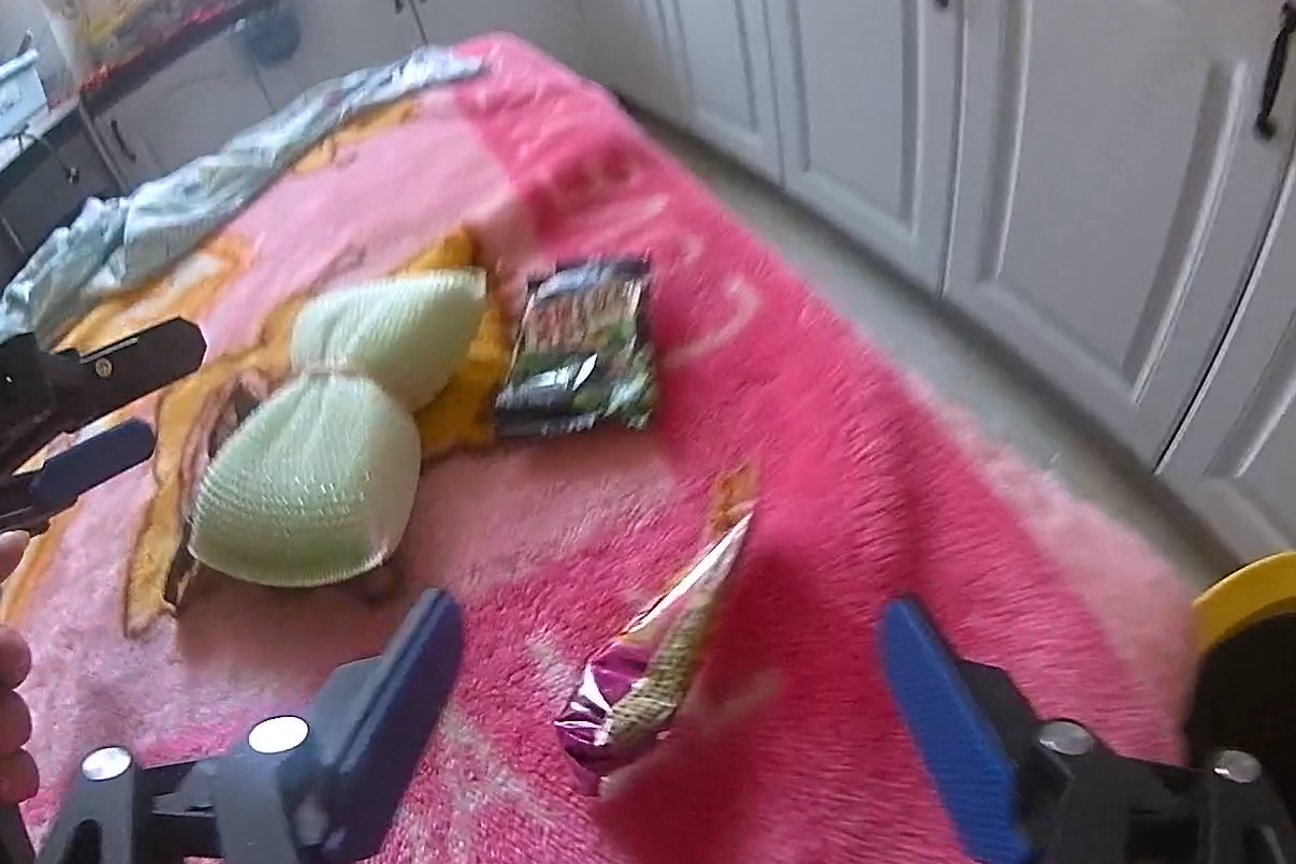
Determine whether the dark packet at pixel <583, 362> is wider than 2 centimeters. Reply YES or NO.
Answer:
YES
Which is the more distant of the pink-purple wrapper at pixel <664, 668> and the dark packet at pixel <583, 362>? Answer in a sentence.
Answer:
Ranking the pink-purple wrapper at pixel <664, 668> and the dark packet at pixel <583, 362> by depth, the farther comes out as the dark packet.
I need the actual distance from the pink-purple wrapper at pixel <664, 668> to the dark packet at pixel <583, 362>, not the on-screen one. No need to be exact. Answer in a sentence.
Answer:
The pink-purple wrapper at pixel <664, 668> and the dark packet at pixel <583, 362> are 11 centimeters apart.
